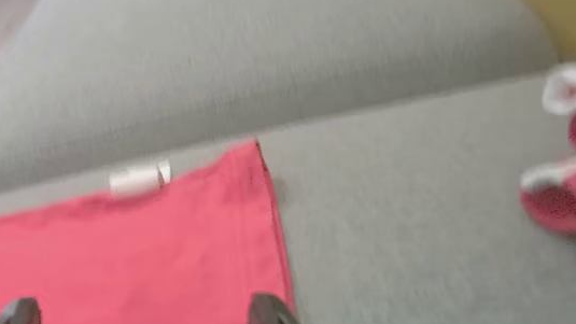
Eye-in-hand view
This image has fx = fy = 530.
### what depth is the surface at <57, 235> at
about 24.7 centimetres

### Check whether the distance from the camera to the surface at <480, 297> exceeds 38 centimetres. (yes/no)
no

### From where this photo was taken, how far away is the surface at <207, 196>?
about 25.6 centimetres

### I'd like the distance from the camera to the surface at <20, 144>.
about 45.4 centimetres

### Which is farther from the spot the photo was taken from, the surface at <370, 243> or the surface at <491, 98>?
the surface at <491, 98>

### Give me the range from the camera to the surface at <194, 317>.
about 18.9 centimetres

